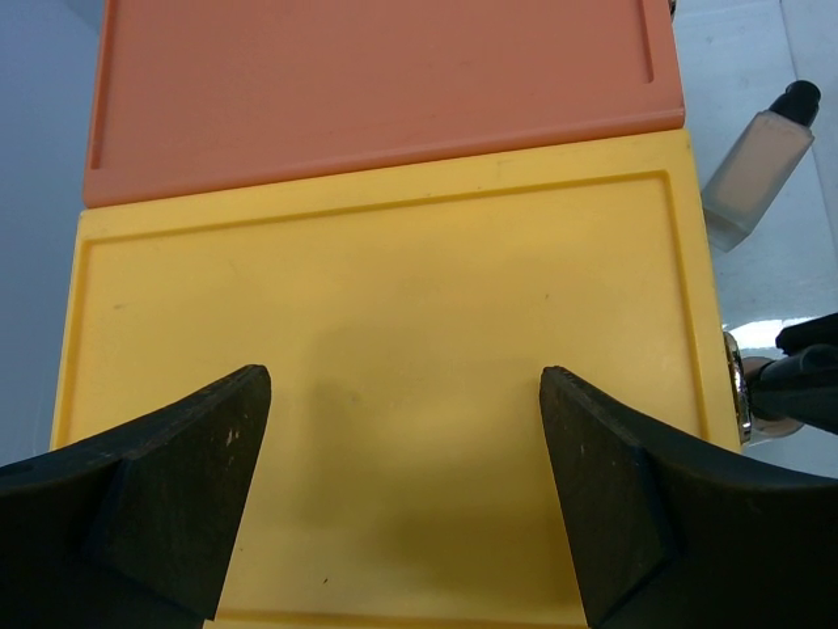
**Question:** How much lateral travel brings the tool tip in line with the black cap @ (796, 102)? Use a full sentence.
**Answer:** With respect to the gripper tips, the lateral displacement of the black cap @ (796, 102) is 21.0 centimetres right.

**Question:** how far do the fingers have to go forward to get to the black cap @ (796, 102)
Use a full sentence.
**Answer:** Along the gripper's pointing direction, the black cap @ (796, 102) lies ahead of the fingertips by 18.5 centimetres.

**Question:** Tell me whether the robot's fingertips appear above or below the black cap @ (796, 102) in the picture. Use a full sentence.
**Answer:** In the picture, the robot's fingertips are below the black cap @ (796, 102).

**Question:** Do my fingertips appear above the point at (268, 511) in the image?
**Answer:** Yes.

